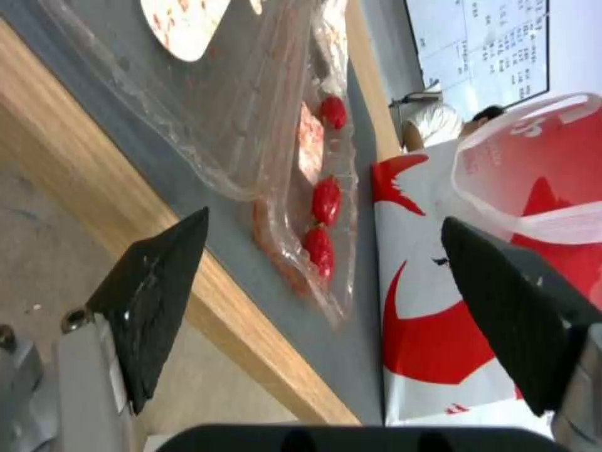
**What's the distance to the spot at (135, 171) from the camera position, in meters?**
0.122 m.

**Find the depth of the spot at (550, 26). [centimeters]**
237.2 cm.

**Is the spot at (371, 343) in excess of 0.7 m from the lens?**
No.

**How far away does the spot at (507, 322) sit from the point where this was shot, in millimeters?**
91 mm.

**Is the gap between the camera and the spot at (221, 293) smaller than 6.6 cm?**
No.

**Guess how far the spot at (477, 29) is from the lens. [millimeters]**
2536 mm.

